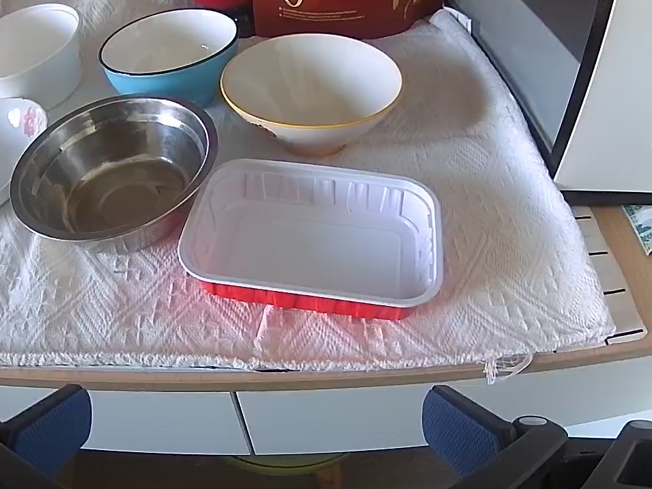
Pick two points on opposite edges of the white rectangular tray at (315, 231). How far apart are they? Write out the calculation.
Real span ≈ 17.6 cm
Edges: (190, 215), (441, 247)
Span in the image = √((441 - 190)² + (247 - 215)²) = 253 px
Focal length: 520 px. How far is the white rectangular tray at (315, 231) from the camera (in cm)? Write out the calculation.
Distance from the camera = focal length × real span / span in the image = 520 × 17.6 / 253 = 36.2 cm
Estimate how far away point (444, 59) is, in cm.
52.0
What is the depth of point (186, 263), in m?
0.334
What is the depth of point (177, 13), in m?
0.509
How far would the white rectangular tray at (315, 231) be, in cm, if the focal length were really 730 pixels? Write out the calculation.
Distance from the camera = focal length × real span / span in the image = 730 × 17.6 / 253 = 50.8 cm
